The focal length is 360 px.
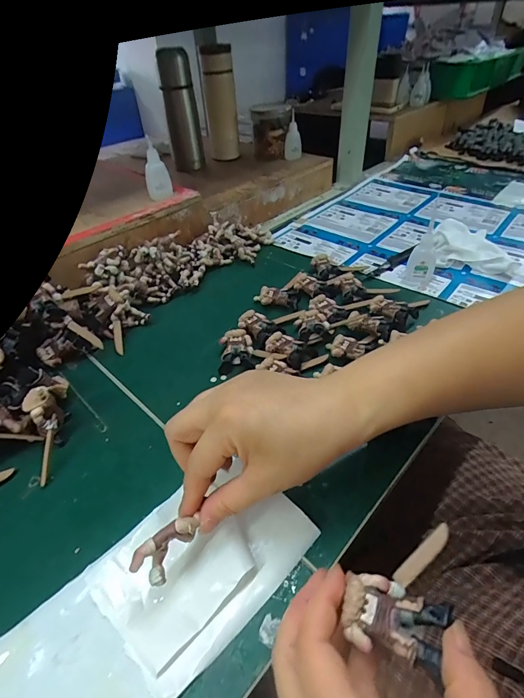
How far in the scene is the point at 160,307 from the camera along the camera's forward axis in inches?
19.40

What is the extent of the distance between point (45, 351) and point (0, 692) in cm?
28.9

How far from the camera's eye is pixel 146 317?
462 millimetres

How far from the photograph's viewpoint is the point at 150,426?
1.140ft

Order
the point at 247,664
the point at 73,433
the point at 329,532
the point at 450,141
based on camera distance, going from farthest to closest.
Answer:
the point at 450,141
the point at 73,433
the point at 329,532
the point at 247,664

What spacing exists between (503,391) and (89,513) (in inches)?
12.83

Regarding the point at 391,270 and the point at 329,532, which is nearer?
the point at 329,532

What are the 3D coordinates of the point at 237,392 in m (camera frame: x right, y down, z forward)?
(-0.016, 0.028, 0.231)

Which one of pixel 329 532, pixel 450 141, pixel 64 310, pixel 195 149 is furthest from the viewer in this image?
pixel 450 141

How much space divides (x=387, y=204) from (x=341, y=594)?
2.260ft

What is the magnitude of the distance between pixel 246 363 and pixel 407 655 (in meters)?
0.27

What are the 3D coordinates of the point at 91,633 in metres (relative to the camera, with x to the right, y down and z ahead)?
(-0.108, 0.180, 0.231)

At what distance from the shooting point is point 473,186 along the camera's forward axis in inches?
29.05

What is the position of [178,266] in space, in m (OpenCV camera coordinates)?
(-0.119, -0.118, 0.522)

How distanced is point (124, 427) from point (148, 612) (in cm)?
16.0

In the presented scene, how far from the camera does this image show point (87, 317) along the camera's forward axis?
1.376 ft

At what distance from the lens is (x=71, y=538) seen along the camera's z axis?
0.904 feet

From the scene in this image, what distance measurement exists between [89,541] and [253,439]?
6.53 inches

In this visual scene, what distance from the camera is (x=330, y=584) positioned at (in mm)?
196

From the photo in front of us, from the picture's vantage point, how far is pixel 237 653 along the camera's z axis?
223 mm

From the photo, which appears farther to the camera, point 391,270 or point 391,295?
point 391,270

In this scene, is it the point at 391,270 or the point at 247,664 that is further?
the point at 391,270

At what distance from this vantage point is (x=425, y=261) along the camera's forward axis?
19.09 inches
